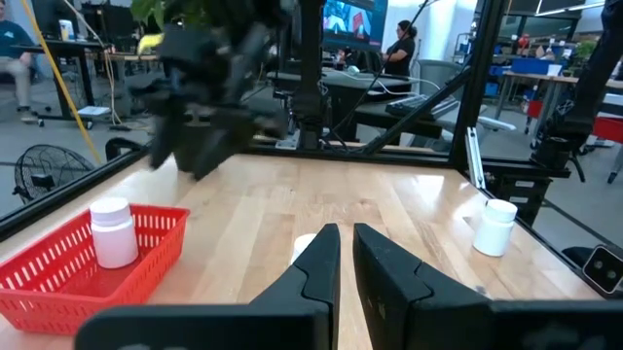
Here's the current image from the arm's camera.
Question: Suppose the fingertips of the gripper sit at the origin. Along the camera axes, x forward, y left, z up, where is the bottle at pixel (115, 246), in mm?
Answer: [218, 218, -52]

